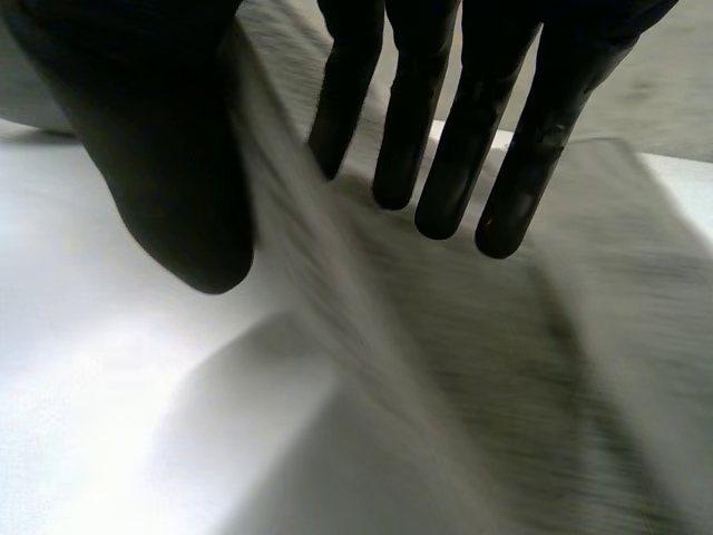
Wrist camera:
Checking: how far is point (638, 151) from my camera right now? 56.2 cm
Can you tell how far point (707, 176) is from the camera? 48.1 cm
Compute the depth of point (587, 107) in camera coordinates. 57.5 cm
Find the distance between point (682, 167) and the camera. 50.4 cm
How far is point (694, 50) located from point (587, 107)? 11.8 cm
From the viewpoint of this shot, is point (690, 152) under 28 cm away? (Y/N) N
